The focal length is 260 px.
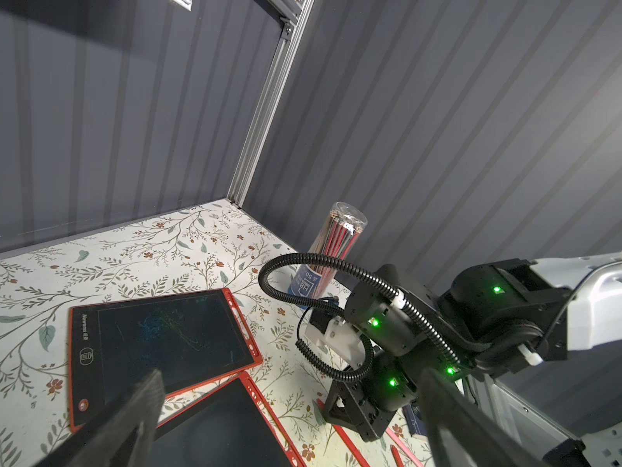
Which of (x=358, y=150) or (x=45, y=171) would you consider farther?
(x=358, y=150)

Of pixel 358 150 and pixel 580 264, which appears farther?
pixel 358 150

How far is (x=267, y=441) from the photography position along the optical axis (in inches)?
12.06

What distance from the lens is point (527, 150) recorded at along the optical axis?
20.54 inches

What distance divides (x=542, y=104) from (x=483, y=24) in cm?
17.0

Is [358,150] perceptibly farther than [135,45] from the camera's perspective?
Yes

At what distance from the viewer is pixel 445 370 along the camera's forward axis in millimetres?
258

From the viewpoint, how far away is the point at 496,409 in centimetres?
56.5

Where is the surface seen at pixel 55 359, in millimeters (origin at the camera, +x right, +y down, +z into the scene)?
(-279, 128, 261)

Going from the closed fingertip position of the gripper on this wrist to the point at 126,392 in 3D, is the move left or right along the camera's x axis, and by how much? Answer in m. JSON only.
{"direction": "left", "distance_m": 0.048}

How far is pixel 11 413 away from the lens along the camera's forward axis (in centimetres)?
21.6

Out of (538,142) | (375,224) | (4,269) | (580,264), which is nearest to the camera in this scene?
(580,264)

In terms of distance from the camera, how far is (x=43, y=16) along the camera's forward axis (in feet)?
0.845

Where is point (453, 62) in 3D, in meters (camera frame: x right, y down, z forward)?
(0.269, -0.307, 0.525)

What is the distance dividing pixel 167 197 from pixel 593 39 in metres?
0.807

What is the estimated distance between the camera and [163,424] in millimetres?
267

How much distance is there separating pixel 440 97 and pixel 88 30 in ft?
1.920

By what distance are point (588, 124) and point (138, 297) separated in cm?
77.7

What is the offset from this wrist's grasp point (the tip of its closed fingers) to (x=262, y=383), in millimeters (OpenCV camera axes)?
(-61, 145, 266)

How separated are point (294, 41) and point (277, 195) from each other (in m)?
0.350

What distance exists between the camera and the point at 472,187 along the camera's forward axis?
22.36 inches

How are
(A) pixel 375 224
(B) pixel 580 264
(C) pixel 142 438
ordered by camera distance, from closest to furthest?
(C) pixel 142 438 < (B) pixel 580 264 < (A) pixel 375 224

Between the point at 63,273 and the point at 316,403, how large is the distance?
395 millimetres

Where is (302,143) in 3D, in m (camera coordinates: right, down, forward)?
(-0.025, -0.217, 0.673)

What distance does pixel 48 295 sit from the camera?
303 millimetres

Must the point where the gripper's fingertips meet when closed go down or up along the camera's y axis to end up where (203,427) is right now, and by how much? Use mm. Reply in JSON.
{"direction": "down", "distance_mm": 153}

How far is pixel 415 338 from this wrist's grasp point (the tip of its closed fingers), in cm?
19.5
